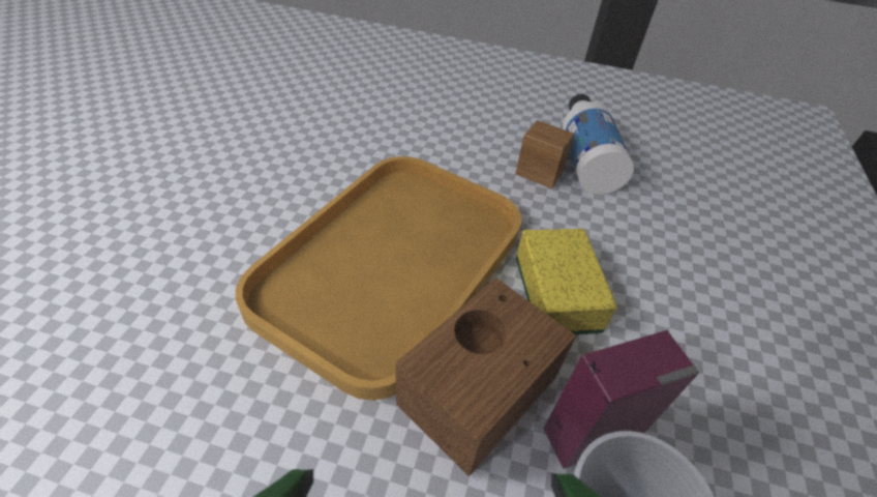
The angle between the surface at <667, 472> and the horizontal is 82 degrees.
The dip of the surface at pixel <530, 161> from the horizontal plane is 90 degrees.
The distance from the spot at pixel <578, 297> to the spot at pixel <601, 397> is 14 centimetres.
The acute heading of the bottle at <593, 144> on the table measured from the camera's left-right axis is 89 degrees.
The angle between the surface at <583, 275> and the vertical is 90 degrees.
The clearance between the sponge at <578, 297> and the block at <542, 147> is 10 centimetres.
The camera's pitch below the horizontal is 47 degrees.
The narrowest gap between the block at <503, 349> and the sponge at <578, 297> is 2 centimetres.
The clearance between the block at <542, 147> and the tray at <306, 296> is 7 centimetres.
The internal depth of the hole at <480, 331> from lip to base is 2 centimetres.
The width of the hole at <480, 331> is 4 centimetres.
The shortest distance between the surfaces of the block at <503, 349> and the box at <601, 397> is 2 centimetres.
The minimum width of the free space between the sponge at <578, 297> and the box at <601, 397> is 7 centimetres.
